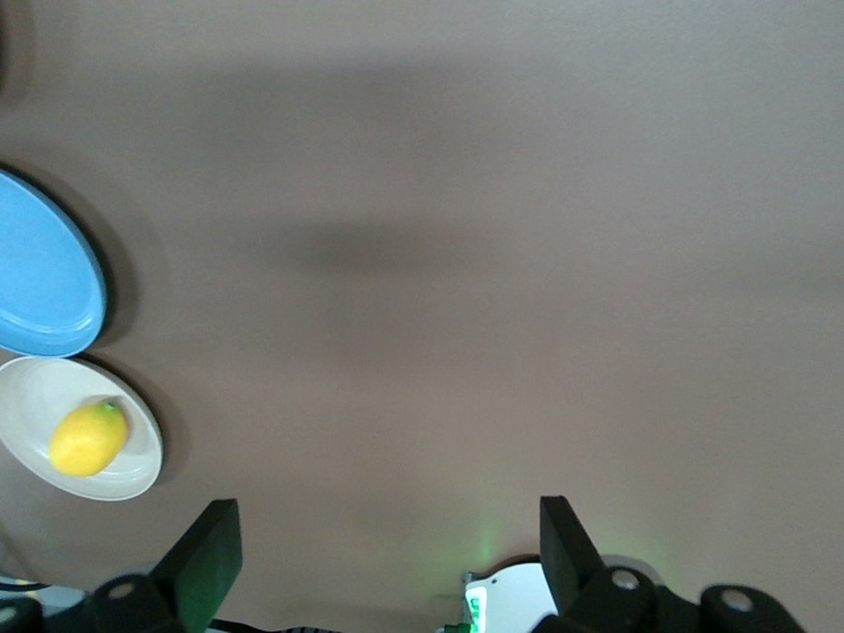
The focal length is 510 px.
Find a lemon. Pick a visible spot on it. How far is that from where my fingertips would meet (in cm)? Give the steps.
Where the fingertips would meet: at (391, 504), depth ≈ 16.4 cm
Lemon: at (89, 438), depth ≈ 51.4 cm
Ahead = object depth − fingertip depth = 51.4 − 16.4 = 35.0 cm
Right of the fingertips ≈ -33.1 cm
Down from the fingertips ≈ 6.2 cm
Distance = √(ahead² + right² + down²) = √(35.0² + (-33.1)² + 6.2²) = 48.6 cm
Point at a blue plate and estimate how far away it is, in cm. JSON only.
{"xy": [50, 276], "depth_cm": 46.6}
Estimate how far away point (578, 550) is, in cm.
11.7
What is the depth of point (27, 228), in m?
0.441
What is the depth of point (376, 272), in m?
0.417
